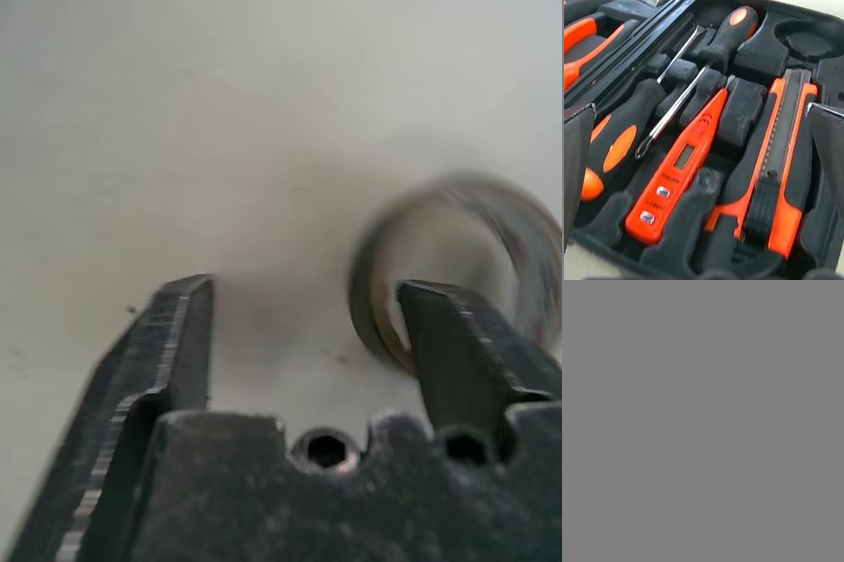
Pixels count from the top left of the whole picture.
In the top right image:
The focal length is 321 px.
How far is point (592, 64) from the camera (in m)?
0.21
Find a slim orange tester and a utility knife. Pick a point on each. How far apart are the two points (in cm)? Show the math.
Slim orange tester: at (676, 169), depth ≈ 16.2 cm
Utility knife: at (782, 153), depth ≈ 17.1 cm
Offset in the image plane ≈ 5.7 cm
Depth offset = 17.1 - 16.2 = 0.9 cm
Straight-line distance = √(offset in the image plane² + depth offset²) = √(5.7² + 0.9²) = 5.8 cm
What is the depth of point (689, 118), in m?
0.19
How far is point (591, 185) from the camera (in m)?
0.15
